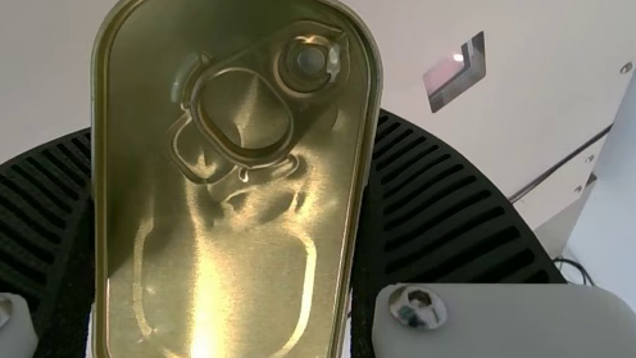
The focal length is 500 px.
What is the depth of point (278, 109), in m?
0.097
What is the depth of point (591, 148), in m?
0.697
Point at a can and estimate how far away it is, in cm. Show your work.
Location: (237, 90)
Edges: (94, 188), (358, 214)
Size in the image = sqrt((358 - 94)**2 + (214 - 188)**2) = 265 px
Real size ~ 5.2 cm
Depth = focal length * real size / size in the image = 500 * 5.2 / 265 = 9.8 cm
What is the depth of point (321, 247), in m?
0.102
